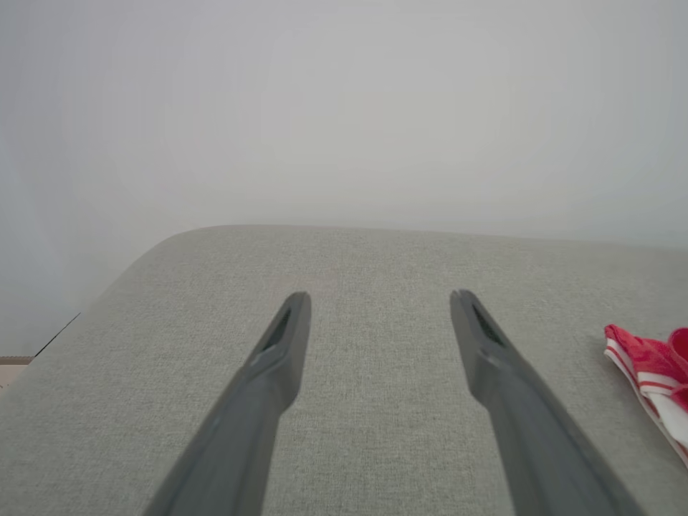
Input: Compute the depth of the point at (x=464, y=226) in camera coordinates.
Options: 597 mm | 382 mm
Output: 597 mm
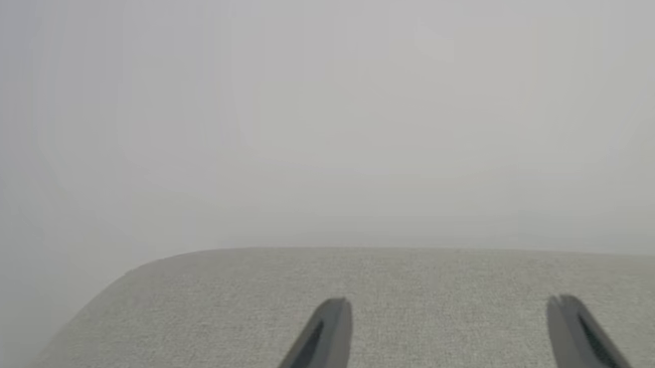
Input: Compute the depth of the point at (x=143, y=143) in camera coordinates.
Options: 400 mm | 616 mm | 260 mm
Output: 616 mm
